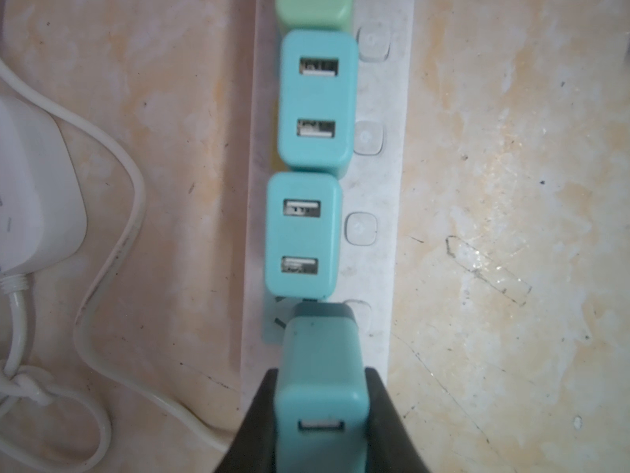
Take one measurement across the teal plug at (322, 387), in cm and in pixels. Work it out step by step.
Actual size ≈ 2.5 cm
Edge pixels: (275, 387), (367, 387)
Size in the image = 367 − 275 = 92 px
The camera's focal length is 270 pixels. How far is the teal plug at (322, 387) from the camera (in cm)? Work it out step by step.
Distance = focal length × actual size / size in the image = 270 × 2.5 / 92 = 7.3 cm
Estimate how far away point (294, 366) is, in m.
0.075
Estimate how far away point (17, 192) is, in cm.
14.8
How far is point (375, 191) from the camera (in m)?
0.131
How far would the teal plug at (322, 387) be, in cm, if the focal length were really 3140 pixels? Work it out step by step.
Distance = focal length × actual size / size in the image = 3140 × 2.5 / 92 = 85.3 cm
